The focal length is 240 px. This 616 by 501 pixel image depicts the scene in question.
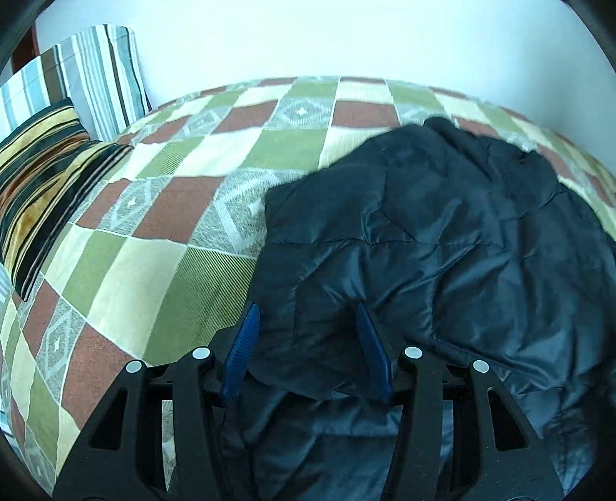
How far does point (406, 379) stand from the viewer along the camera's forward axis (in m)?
0.063

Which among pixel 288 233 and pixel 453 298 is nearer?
pixel 453 298

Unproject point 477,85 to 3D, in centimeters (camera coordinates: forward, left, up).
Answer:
(36.4, -41.2, 40.2)

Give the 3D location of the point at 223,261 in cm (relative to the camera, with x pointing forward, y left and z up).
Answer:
(17.9, 6.7, -0.9)

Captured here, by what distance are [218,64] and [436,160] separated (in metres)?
0.658

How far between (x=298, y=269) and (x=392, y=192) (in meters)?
0.081

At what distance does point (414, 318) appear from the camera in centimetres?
10.9

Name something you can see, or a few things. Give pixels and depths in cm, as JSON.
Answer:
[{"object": "dark quilted jacket", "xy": [443, 239], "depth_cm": 12.8}, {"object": "bed", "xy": [162, 270], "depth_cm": 17.9}]

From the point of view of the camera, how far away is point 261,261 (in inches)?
5.49

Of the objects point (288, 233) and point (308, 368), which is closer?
point (308, 368)

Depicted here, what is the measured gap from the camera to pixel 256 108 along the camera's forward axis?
1.195 ft

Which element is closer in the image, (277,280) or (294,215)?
(277,280)

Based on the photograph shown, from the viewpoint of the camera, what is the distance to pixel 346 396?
9.5 centimetres

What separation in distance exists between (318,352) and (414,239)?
0.083 meters

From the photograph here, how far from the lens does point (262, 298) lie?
0.126m

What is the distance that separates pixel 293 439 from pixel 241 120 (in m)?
0.409

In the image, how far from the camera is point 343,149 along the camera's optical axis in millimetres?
256

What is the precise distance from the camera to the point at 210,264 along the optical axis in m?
0.179
